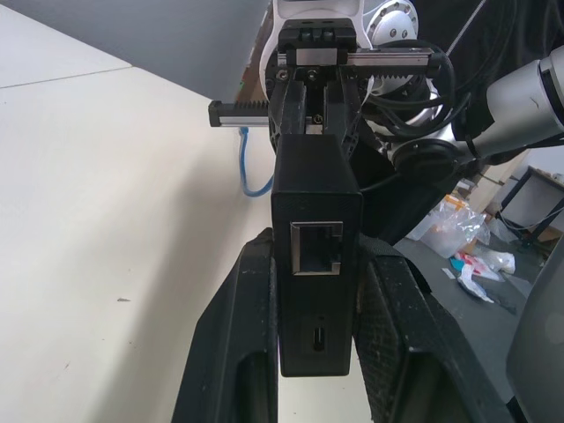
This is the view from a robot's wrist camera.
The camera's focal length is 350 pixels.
the spot at pixel (328, 92) depth estimate ... 148 mm
the spot at pixel (408, 85) camera depth ... 286 mm
farther from lens, the spot at pixel (139, 250) or the spot at pixel (6, 277) ... the spot at pixel (139, 250)
camera range to the spot at pixel (136, 306) ... 195 mm
the spot at pixel (122, 231)/the spot at pixel (204, 352) farther from lens ... the spot at pixel (122, 231)
